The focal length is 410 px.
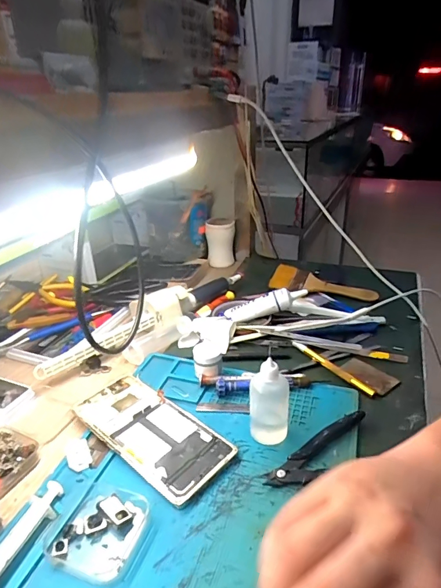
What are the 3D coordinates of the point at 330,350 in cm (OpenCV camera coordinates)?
(13.4, 6.9, 50.2)

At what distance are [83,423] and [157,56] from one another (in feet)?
1.368

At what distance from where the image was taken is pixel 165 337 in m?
0.546

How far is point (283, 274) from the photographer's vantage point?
681 millimetres

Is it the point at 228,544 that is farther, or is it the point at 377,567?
the point at 228,544

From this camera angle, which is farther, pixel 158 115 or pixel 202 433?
pixel 158 115

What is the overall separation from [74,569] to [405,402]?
334mm

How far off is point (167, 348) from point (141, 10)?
390 millimetres

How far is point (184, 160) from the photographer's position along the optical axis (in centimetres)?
52.2

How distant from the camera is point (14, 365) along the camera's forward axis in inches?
20.35

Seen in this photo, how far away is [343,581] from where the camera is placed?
0.182 meters

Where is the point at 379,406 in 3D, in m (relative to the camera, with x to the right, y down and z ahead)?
(0.165, 0.117, 0.425)

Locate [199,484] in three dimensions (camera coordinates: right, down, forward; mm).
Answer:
(-17, 158, 339)

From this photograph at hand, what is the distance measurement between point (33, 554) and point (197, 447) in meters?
0.144

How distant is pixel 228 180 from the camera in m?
0.758

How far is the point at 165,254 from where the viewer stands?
2.477 ft

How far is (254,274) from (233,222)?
11.5 cm

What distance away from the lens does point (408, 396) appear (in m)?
0.431

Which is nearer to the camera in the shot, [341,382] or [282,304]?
[341,382]

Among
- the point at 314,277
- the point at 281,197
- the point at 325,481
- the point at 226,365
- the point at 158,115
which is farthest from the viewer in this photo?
the point at 281,197

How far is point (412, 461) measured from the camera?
24.2 cm

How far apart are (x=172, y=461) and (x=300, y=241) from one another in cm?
116.7

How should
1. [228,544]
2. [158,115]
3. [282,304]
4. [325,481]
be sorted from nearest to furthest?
[325,481] < [228,544] < [158,115] < [282,304]
